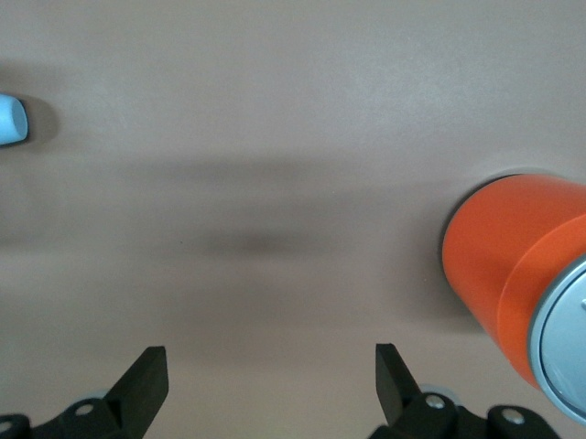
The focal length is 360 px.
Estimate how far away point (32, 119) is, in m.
0.462
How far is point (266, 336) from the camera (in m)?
0.508
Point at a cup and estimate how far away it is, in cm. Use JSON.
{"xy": [10, 118], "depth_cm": 43.1}
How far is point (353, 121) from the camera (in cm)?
41.7
